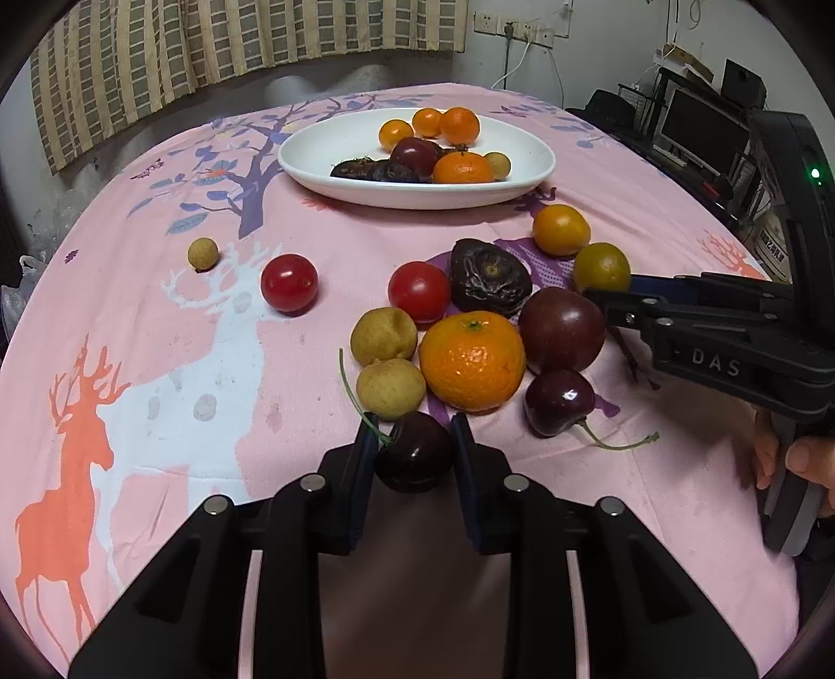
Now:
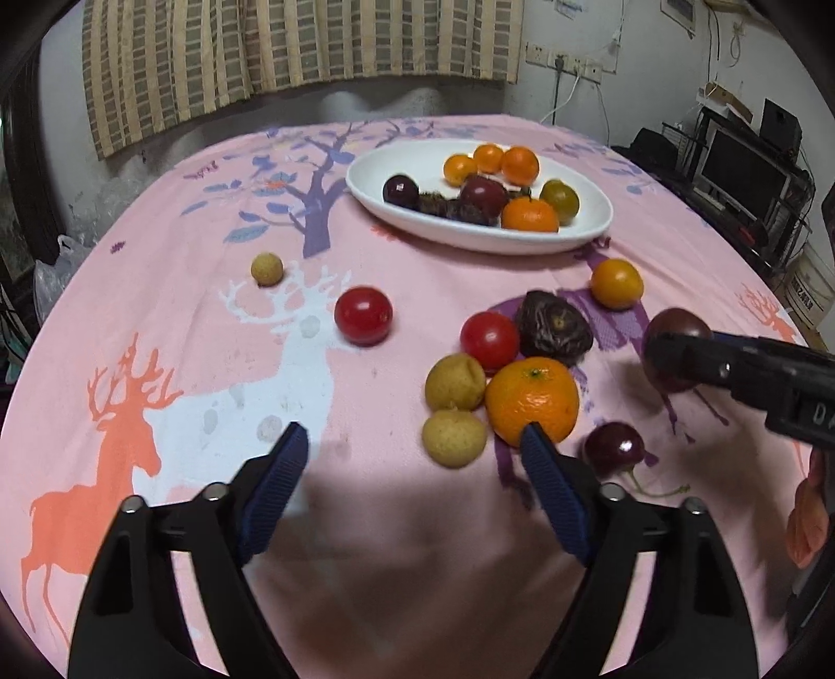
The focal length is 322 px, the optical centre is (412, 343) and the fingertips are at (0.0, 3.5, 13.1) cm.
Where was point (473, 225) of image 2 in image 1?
[400, 183]
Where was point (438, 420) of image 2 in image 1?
[361, 377]
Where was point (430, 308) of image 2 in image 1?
[359, 269]
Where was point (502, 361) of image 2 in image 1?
[432, 311]
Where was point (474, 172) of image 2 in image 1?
[409, 136]
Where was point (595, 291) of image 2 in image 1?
[537, 239]
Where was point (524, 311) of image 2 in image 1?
[453, 260]
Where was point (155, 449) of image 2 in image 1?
[108, 444]
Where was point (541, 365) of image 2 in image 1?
[477, 318]
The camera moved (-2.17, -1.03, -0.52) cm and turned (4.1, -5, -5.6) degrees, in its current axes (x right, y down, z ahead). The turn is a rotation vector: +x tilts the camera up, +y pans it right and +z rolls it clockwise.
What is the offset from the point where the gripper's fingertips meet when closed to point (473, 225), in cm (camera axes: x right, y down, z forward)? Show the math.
Same point in image 1: (400, 183)
Lens distortion: too large to triangulate
Estimated depth ≈ 18.7 cm
Right of the camera ≈ 3.7 cm
Down from the camera ≈ -7.3 cm
Offset = (right, down, depth) − fingertips = (3.7, -7.3, 18.7) − (0.0, 3.5, 13.1) = (3.7, -10.8, 5.6) cm
Between the fingers? no
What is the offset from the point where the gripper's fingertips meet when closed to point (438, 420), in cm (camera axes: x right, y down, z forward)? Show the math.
Same point in image 1: (361, 377)
Lens distortion: small
Corrected for the turn = (361, 377) rotated by (-4.1, 5, 5.6) degrees = (385, 396)
Parallax in x = 385 − 438 = -53 px
Pixels from centre = 385 − 412 = -27 px
Depth = (focal length × move right − pixels from centre × move ahead) / parallax = (322 × (-2.17) − (-27) × (-0.52)) / (-53) = (-698.74 − 14.04) / (-53) = -712.78 / (-53) = 13.4 cm
Right of the camera = (x − centre x) × depth / focal length = (438 − 412) × 13.4 / 322 = 1.1 cm
Down from the camera = (y − centre y) × depth / focal length = (420 − 343) × 13.4 / 322 = 3.2 cm
Offset = (right, down, depth) − fingertips = (1.1, 3.2, 13.4) − (0.0, 3.5, 13.1) = (1.1, -0.3, 0.3) cm
Between the fingers? yes
